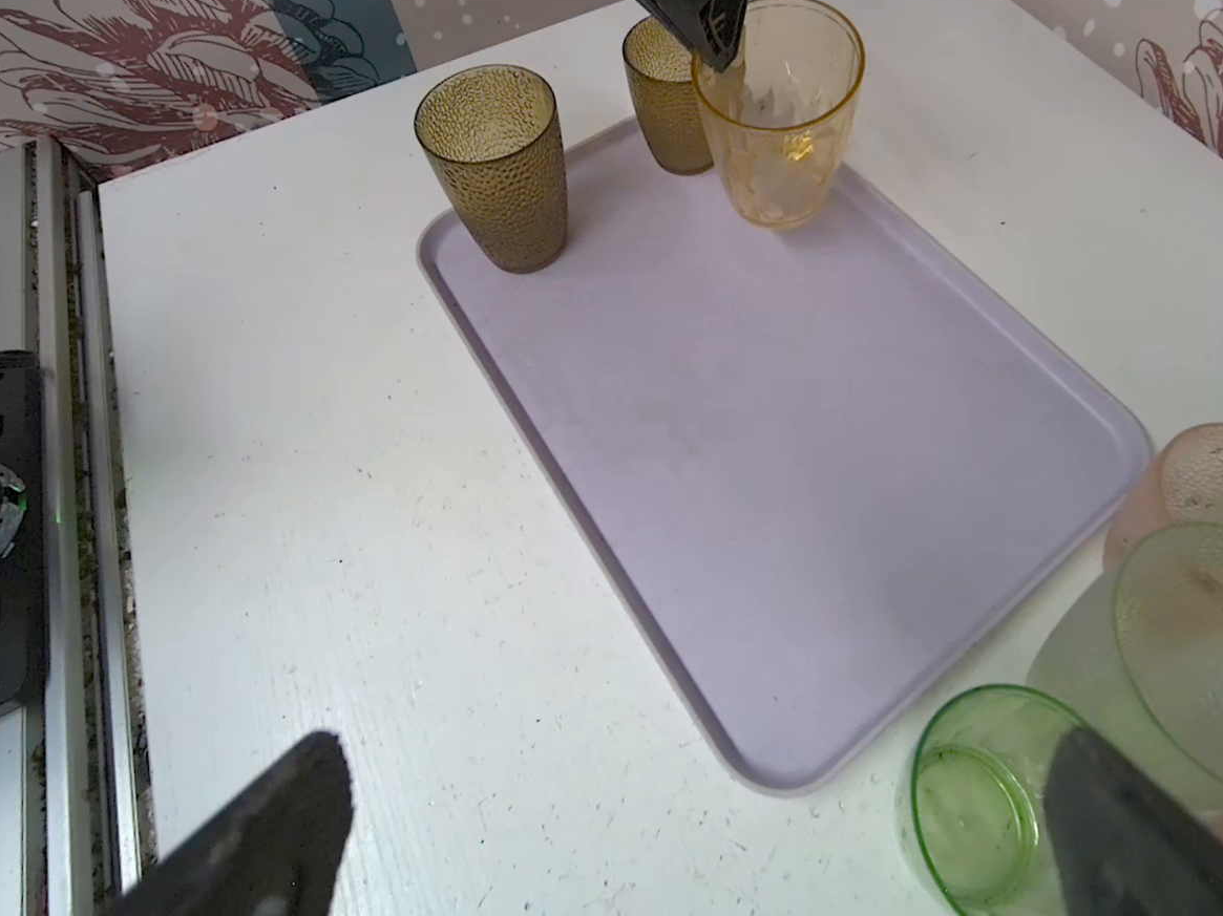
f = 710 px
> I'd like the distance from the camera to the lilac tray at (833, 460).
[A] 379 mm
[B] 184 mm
[A]
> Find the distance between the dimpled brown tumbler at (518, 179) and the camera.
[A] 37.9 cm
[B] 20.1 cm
[A]
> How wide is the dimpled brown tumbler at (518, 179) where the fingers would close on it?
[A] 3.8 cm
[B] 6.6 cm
[B]
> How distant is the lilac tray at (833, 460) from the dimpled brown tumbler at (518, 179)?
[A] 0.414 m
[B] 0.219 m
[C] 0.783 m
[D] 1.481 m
[B]
